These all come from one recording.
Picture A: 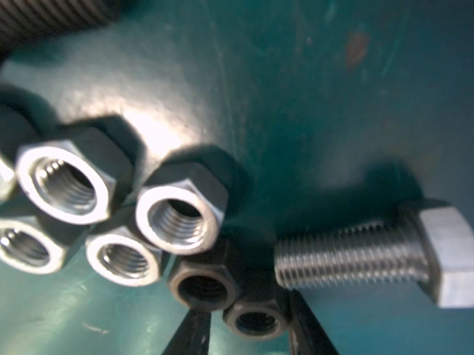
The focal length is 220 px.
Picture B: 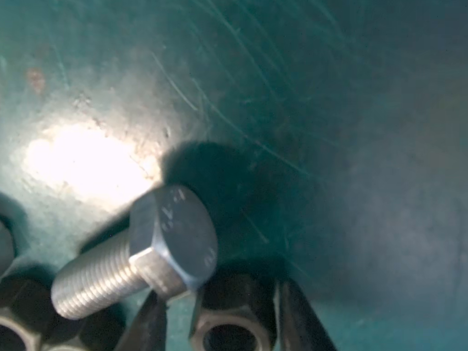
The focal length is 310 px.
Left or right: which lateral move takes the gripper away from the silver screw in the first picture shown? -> Left
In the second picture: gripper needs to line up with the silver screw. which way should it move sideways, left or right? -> Left
